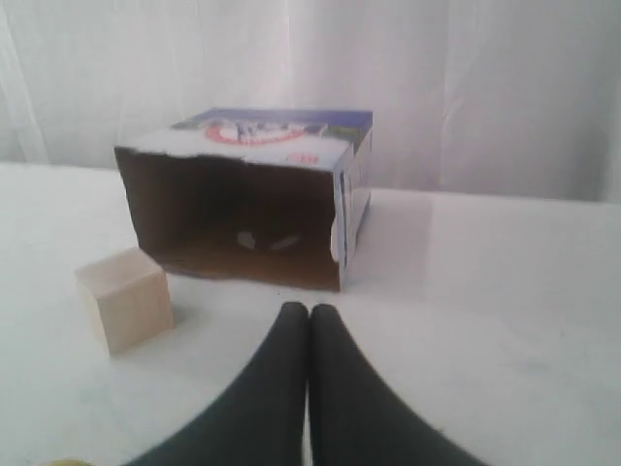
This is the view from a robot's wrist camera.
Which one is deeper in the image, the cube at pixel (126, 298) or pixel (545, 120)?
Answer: Farther: pixel (545, 120)
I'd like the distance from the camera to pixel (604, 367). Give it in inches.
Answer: It's about 15.0 in away.
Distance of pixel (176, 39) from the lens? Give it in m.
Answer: Maybe 0.815 m.
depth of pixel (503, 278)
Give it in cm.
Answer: It's about 50.0 cm away.
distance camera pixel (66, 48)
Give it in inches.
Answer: Somewhere near 35.3 in.
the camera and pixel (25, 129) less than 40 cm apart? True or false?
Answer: False.
